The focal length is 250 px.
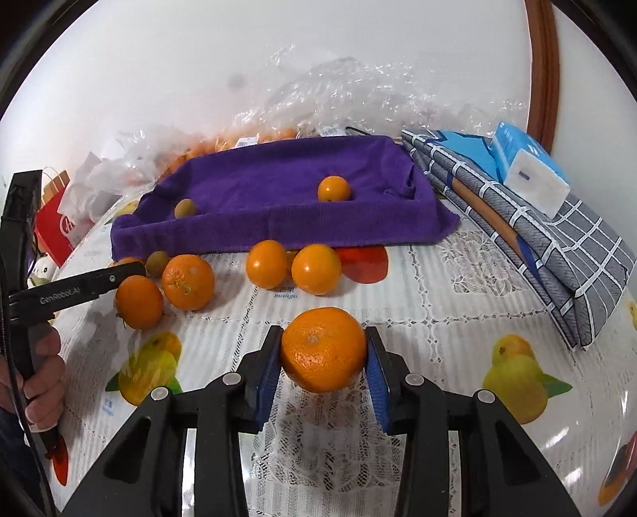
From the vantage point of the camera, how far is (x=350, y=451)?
0.095 metres

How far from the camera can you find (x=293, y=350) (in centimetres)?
9.6

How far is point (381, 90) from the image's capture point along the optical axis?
360 millimetres

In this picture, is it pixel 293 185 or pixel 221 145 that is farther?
pixel 221 145

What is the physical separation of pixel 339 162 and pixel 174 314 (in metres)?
0.280

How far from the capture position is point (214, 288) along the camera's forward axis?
0.561 feet

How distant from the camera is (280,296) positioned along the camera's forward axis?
173 millimetres

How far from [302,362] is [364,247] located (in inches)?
5.03

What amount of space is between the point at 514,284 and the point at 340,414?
0.167m

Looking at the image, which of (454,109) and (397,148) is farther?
(454,109)

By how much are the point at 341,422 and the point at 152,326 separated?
0.157 metres

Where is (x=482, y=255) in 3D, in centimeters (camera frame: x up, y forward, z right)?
(1.3, 18.3, 14.0)

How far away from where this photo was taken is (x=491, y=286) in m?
0.160

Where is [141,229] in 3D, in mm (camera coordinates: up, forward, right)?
(42, 197, -185)

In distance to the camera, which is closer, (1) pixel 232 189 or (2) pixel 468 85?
(1) pixel 232 189

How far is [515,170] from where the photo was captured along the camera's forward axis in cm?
19.5

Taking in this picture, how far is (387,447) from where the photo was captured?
0.094 metres

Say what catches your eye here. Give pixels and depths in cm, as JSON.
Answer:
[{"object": "purple towel-lined tray", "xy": [278, 223], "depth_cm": 19.1}, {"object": "round orange mandarin", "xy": [323, 349], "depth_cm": 9.3}]
